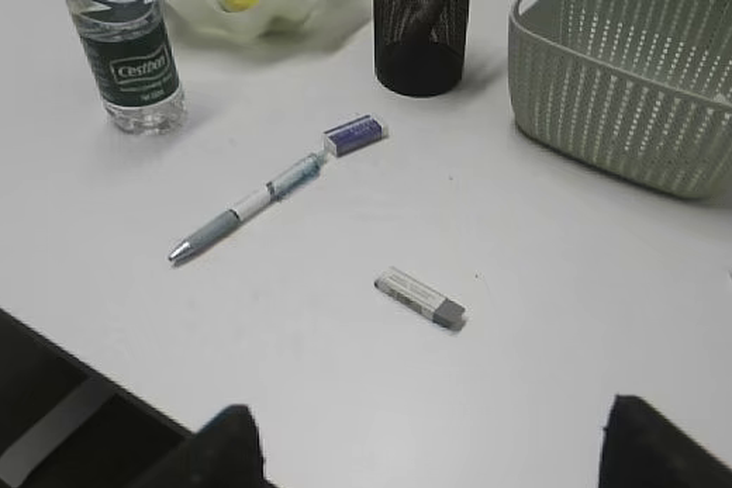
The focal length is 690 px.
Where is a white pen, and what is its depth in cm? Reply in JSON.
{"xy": [306, 169], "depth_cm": 50.8}
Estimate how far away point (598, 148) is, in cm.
51.3
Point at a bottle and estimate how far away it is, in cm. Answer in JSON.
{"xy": [121, 31], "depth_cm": 46.9}
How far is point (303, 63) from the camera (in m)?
0.601
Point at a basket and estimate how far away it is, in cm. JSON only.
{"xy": [656, 92], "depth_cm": 45.4}
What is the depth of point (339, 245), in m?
0.471
